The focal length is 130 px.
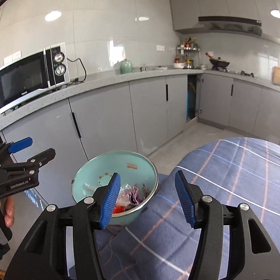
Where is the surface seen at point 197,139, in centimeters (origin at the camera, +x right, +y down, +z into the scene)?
(68.8, -1.0, 148.2)

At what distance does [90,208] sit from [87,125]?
69.9 cm

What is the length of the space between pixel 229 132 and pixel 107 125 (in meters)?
1.61

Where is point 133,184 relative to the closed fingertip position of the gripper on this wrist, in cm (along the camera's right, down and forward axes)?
(-2.9, 11.5, 31.5)

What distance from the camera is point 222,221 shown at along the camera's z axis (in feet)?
0.17

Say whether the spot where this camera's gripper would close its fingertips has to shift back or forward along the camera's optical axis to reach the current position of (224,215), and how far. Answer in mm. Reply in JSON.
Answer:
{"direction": "back", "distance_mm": 69}

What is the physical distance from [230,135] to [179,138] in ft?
2.37

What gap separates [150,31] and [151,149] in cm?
156.8

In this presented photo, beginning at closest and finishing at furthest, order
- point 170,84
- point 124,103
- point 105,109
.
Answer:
1. point 105,109
2. point 124,103
3. point 170,84

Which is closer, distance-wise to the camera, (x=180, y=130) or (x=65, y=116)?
(x=65, y=116)

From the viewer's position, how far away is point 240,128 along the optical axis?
1.40 m

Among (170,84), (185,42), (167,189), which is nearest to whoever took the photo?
(167,189)

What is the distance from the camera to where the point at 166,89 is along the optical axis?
107.4 cm

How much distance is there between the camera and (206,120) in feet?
5.76

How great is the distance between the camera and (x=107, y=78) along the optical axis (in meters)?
0.66

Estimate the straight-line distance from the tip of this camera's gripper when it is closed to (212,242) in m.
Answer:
0.09

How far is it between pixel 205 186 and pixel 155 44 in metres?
1.90

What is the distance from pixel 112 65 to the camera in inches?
49.51

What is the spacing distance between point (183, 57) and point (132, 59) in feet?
3.50

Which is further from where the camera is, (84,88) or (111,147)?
(111,147)

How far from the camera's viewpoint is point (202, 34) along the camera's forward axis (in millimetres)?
1537

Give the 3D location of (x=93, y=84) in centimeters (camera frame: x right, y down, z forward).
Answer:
(-24.3, -28.9, 62.1)

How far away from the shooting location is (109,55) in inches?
46.30

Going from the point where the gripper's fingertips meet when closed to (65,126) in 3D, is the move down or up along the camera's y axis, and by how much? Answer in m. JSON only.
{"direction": "up", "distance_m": 0.107}

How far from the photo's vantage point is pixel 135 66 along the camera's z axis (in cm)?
144.2

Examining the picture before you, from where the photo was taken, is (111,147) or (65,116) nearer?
(65,116)

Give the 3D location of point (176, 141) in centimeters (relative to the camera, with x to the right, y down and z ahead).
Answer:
(41.4, 1.3, 149.1)
